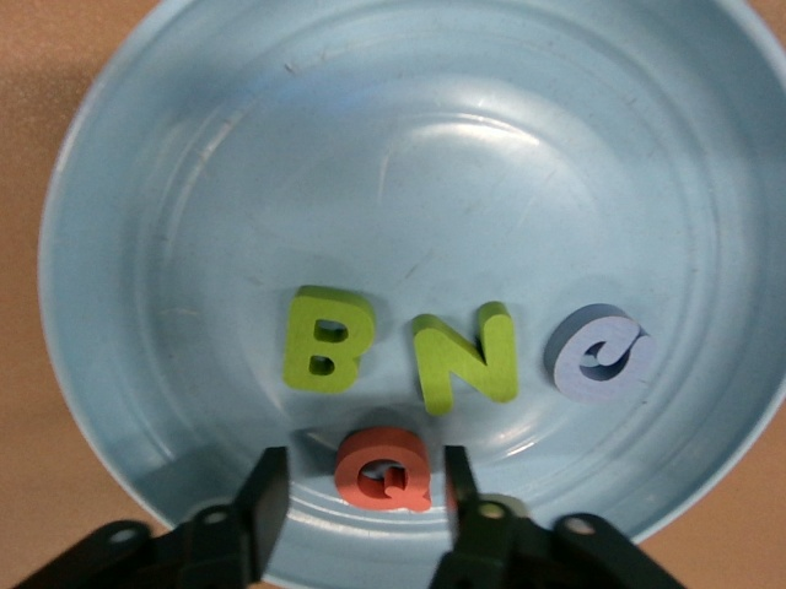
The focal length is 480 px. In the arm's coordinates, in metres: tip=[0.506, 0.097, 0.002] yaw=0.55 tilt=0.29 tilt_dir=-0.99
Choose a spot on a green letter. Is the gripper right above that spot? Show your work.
Green letter: pixel (443, 352)
Spot straight below the gripper: (364, 469)
Offset right in the image ≈ 0.025 m
Offset up in the image ≈ 0.049 m
Image right, in the arm's axes = (cos(yaw), sin(yaw)) = (cos(0.55), sin(0.55)) = (0.853, 0.523)
Image up, in the arm's axes = (-sin(yaw), cos(yaw)) = (-0.523, 0.853)
Move = offset right × image right + offset up × image up = 0.025 × (0.853, 0.523) + 0.049 × (-0.523, 0.853) = (-0.004, 0.055) m
Target = tip + move = (0.506, 0.097) + (-0.004, 0.055) = (0.502, 0.152) m
Distance to move = √((-0.004)² + 0.055²) = 0.055 m
Lined up (within 0.02 m)? 0.055 ≥ 0.02, so no
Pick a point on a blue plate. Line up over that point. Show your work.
Blue plate: pixel (549, 158)
Spot straight below the gripper: (364, 469)
Offset right in the image ≈ 0.054 m
Offset up in the image ≈ 0.103 m
Image right, in the arm's axes = (cos(yaw), sin(yaw)) = (cos(0.55), sin(0.55)) = (0.853, 0.523)
Image up, in the arm's axes = (-sin(yaw), cos(yaw)) = (-0.523, 0.853)
Move = offset right × image right + offset up × image up = 0.054 × (0.853, 0.523) + 0.103 × (-0.523, 0.853) = (-0.008, 0.116) m
Target = tip + move = (0.506, 0.097) + (-0.008, 0.116) = (0.498, 0.213) m
Distance to move = √((-0.008)² + 0.116²) = 0.116 m
Already lined up (within 0.02 m)? 0.116 ≥ 0.02, so no
